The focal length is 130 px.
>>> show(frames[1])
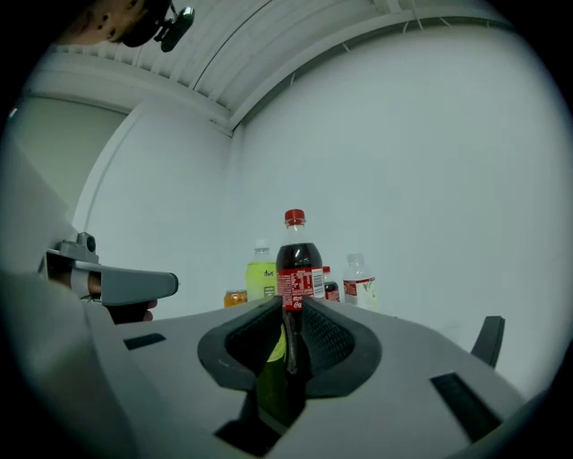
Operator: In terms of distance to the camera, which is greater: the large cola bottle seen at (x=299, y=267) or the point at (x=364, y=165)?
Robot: Comparing the point at (x=364, y=165) and the large cola bottle seen at (x=299, y=267), the more distant object is the point at (x=364, y=165).
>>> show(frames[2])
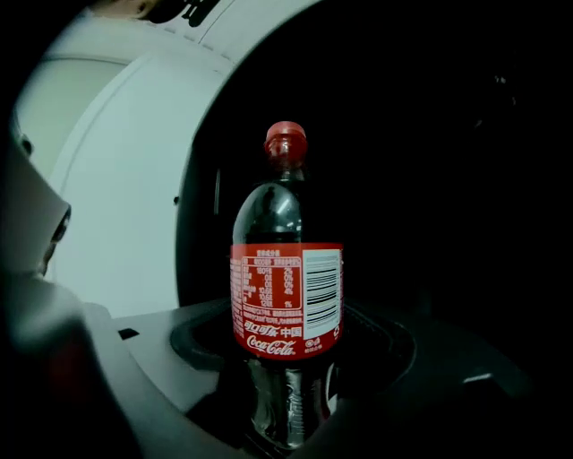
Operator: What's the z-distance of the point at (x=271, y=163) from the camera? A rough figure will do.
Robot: The point at (x=271, y=163) is at a depth of 81 mm.
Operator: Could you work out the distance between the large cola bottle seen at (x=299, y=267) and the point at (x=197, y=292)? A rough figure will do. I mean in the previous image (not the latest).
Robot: The large cola bottle seen at (x=299, y=267) and the point at (x=197, y=292) are 933 mm apart.
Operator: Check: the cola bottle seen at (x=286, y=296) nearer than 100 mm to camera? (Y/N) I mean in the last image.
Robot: Y.
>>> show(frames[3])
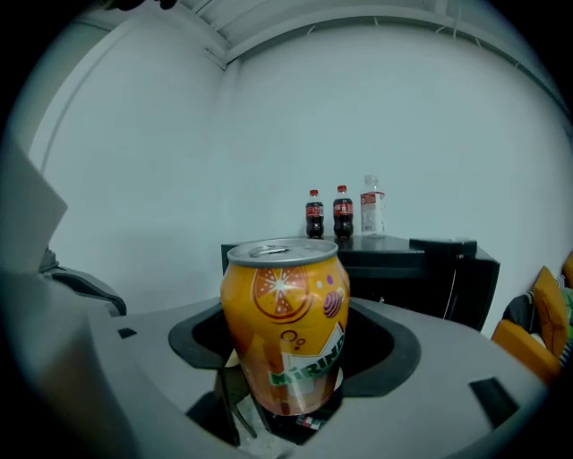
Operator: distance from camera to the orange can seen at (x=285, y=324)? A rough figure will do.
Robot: The range from the camera to the orange can seen at (x=285, y=324) is 60 mm.
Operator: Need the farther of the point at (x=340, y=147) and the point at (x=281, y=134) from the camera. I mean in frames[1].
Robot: Between the point at (x=340, y=147) and the point at (x=281, y=134), the one lying at greater depth is the point at (x=281, y=134).
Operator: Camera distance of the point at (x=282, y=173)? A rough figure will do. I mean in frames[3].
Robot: From where the picture was taken, the point at (x=282, y=173) is about 628 mm away.
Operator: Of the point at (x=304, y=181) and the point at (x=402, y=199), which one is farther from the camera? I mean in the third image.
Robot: Depth comparison of the point at (x=402, y=199) and the point at (x=304, y=181): the farther is the point at (x=304, y=181).
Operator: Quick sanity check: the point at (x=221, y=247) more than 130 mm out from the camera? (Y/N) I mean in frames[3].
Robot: Y.
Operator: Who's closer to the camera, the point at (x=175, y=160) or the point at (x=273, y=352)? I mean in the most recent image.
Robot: When the point at (x=175, y=160) and the point at (x=273, y=352) are compared by distance to the camera, the closer is the point at (x=273, y=352).
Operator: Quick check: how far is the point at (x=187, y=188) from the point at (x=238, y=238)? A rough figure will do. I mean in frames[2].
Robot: Straight-line distance, the point at (x=187, y=188) to the point at (x=238, y=238): 110 mm.
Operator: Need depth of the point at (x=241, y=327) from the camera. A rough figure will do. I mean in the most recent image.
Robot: From the look of it, the point at (x=241, y=327) is 66 mm from the camera.
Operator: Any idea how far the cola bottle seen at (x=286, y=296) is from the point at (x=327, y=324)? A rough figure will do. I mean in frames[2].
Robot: The estimated distance from the point at (x=327, y=324) to the cola bottle seen at (x=286, y=296) is 27 mm.
